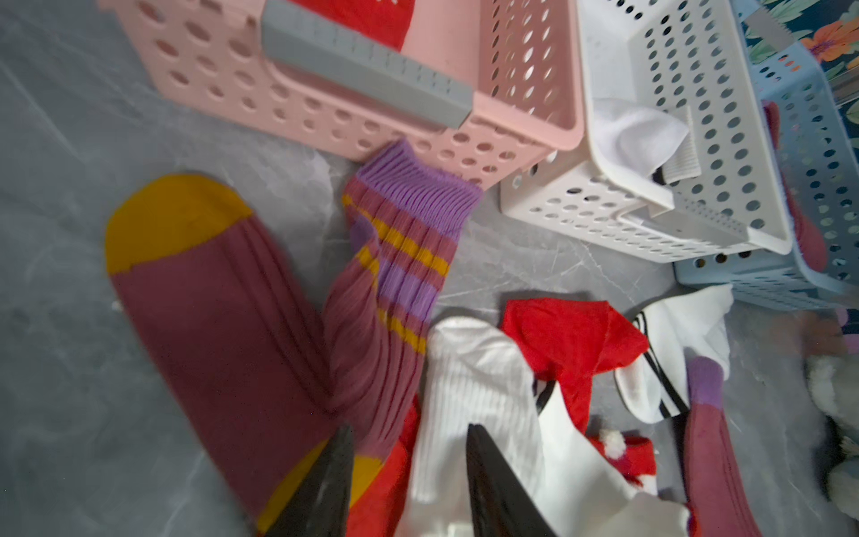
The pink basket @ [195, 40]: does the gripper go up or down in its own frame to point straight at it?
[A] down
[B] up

[B]

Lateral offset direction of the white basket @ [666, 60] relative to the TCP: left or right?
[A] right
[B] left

[A]

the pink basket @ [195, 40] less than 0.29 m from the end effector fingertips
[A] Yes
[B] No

[A]

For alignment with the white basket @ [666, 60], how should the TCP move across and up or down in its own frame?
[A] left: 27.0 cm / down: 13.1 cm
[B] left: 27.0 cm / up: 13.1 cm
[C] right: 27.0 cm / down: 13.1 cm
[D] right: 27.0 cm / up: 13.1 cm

[D]

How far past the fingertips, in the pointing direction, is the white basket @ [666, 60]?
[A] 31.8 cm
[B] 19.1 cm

[A]

